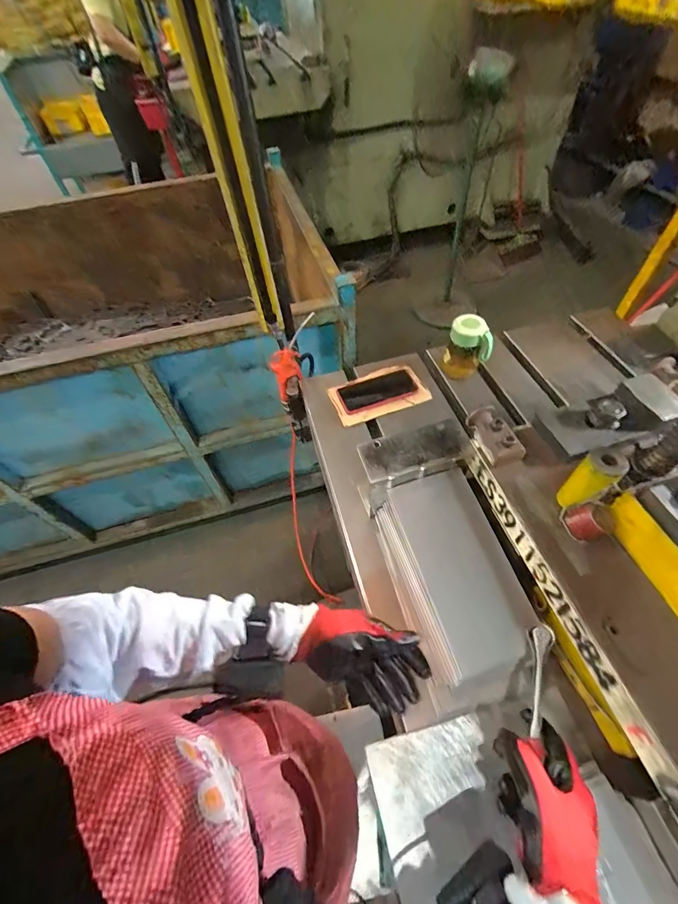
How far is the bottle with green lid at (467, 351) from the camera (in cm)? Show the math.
Edges: (464, 313), (464, 379)
Real span ≈ 13.7 cm
Apparent span = 379 - 313 = 66 px
Focal length ≈ 380 px
Distance = focal length · real span / apparent span = 380 · 13.7 / 66 = 78.9 cm
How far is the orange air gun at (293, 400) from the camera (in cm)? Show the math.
Edges: (306, 353), (303, 443)
Real span ≈ 20.8 cm
Apparent span = √((306 - 303)² + (443 - 353)²) = 90 px
Distance = focal length · real span / apparent span = 380 · 20.8 / 90 = 87.8 cm
